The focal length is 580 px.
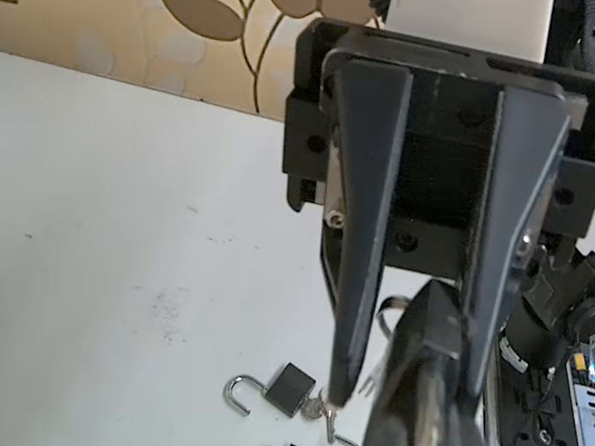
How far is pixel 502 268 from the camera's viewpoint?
120 millimetres

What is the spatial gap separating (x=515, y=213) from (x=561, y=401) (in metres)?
0.467

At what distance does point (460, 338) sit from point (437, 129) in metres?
0.068

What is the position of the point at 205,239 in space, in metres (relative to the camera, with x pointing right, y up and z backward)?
(-0.084, -0.012, -0.625)

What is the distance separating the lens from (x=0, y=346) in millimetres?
540

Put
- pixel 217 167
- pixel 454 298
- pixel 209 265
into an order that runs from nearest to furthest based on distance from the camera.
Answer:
pixel 454 298, pixel 209 265, pixel 217 167

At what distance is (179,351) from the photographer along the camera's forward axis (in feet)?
1.793

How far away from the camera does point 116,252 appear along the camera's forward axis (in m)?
0.608

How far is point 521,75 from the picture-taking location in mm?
153

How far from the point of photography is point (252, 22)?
76.1 cm

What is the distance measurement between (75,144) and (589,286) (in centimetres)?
55.4

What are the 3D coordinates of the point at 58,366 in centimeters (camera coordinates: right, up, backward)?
(-17.8, -10.0, -53.2)

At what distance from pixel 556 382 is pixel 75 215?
49.1 centimetres

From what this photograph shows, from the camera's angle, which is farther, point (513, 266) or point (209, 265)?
point (209, 265)

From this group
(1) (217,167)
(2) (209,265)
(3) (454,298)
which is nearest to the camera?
(3) (454,298)

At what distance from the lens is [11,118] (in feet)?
2.349

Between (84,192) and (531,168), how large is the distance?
0.587 m

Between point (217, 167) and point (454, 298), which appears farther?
point (217, 167)

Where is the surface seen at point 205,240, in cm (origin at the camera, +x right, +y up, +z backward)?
(-8.4, -1.2, -62.5)

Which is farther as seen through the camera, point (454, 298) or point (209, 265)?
point (209, 265)

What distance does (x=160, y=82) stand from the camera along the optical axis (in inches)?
33.78

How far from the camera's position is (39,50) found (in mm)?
872

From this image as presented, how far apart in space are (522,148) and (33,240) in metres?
0.558
